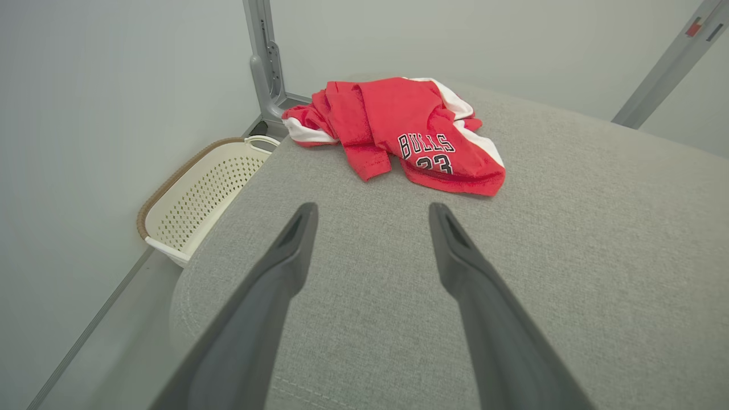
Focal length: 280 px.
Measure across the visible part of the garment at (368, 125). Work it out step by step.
Actual size ≈ 25.3 cm
Endpoints: (284, 114), (492, 142)
Size in pixels = √((492 − 284)² + (142 − 114)²) = 210 px
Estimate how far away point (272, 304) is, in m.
0.069
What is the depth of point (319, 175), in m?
0.308
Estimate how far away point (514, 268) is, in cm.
24.3
